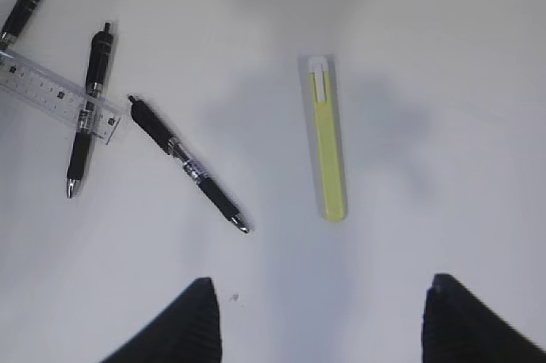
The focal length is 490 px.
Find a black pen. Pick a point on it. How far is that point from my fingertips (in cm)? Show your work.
Where the fingertips would meet: at (317, 289), depth ~ 12.1 cm
Black pen: at (143, 115), depth ~ 39.5 cm
Forward = object depth - fingertip depth = 39.5 - 12.1 = 27.4 cm
Right of the fingertips ~ -14.2 cm
Down from the fingertips ~ -8.3 cm
Straight-line distance = sqrt(forward**2 + right**2 + down**2) = sqrt(27.4**2 + (-14.2)**2 + (-8.3)**2) = 32.0 cm
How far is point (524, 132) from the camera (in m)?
0.366
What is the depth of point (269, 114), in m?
0.392
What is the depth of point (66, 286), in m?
0.405
